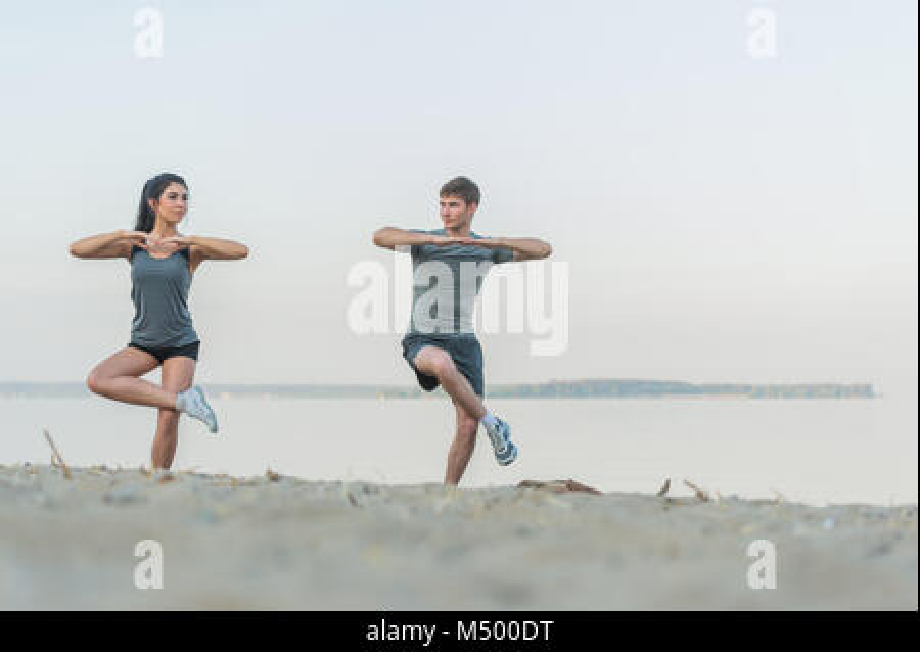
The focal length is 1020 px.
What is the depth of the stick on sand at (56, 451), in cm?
527.5
